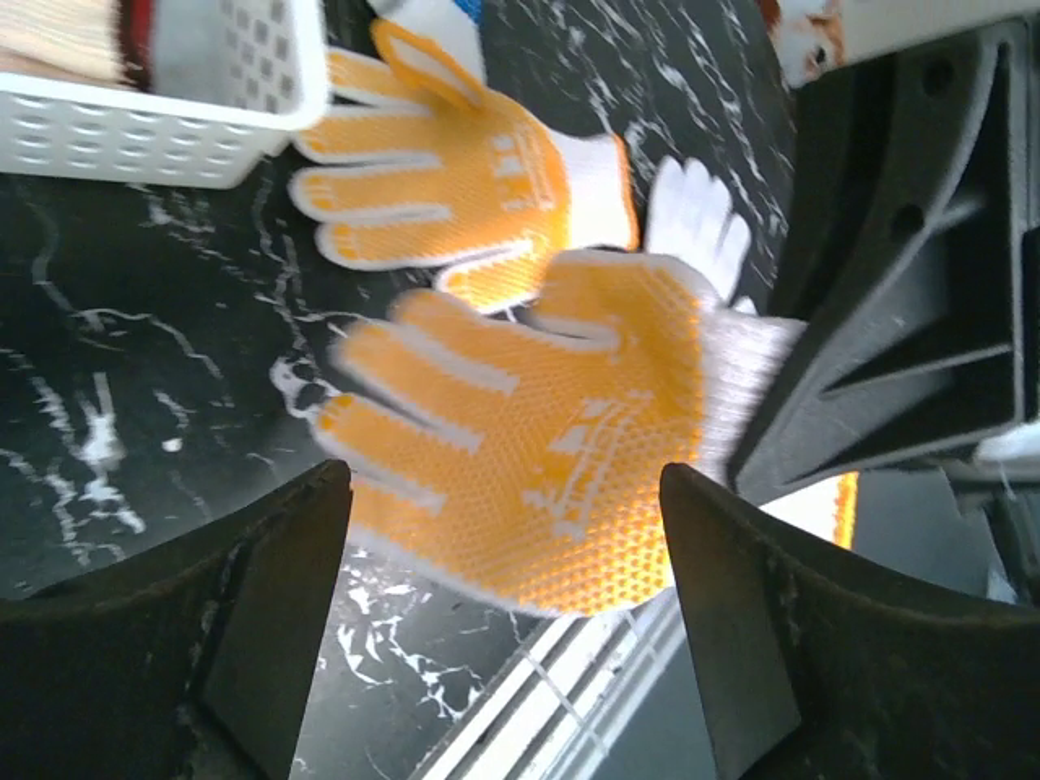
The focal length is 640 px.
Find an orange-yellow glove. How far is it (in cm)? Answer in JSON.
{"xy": [511, 447], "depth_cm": 17.8}
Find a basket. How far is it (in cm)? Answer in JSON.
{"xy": [73, 130], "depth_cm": 20.8}
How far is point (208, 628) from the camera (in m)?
0.081
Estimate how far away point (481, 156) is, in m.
0.361
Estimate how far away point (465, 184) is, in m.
0.355
